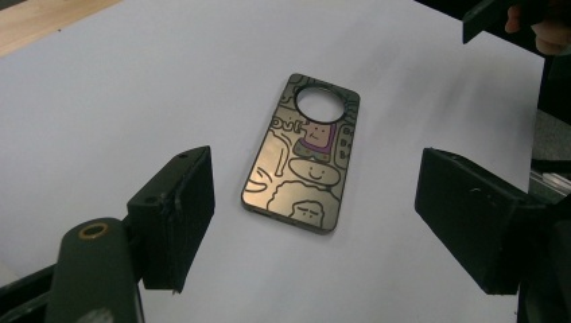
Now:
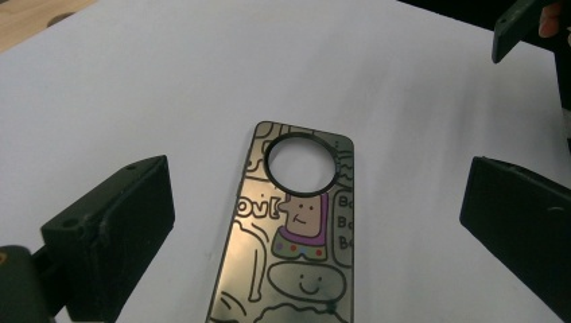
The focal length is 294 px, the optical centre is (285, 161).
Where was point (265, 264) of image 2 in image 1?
[288, 157]
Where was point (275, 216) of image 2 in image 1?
[297, 131]
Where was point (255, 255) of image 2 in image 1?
[281, 151]
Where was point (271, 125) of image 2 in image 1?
[301, 77]
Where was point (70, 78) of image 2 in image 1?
[159, 26]
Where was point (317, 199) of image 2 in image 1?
[328, 126]
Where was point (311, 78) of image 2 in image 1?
[336, 50]
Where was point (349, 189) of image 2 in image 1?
[352, 124]
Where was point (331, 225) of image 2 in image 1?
[336, 143]
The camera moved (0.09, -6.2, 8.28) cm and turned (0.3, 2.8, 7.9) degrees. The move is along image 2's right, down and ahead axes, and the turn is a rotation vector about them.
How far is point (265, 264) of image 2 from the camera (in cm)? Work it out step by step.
Match in image 1: (288, 157)
Lens distortion: small
Corrected for the turn = (288, 157) rotated by (-0.3, -2.8, -7.9) degrees = (273, 159)
Shift in y = 159 - 264 = -105 px
Pixels from centre = 159 - 161 = -2 px
Depth = (focal length * move down - pixels from centre * move ahead) / shift = (294 * (-6.2) - (-2) * 8.28) / (-105) = (-1822.8 - (-16.56)) / (-105) = -1806.24 / (-105) = 17.2 cm
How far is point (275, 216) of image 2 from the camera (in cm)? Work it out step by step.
Match in image 1: (297, 131)
Lens distortion: small
Corrected for the turn = (297, 131) rotated by (-0.3, -2.8, -7.9) degrees = (279, 132)
Shift in y = 132 - 216 = -84 px
Pixels from centre = 132 - 161 = -29 px
Depth = (focal length * move down - pixels from centre * move ahead) / shift = (294 * (-6.2) - (-29) * 8.28) / (-84) = (-1822.8 - (-240.12)) / (-84) = -1582.68 / (-84) = 18.8 cm
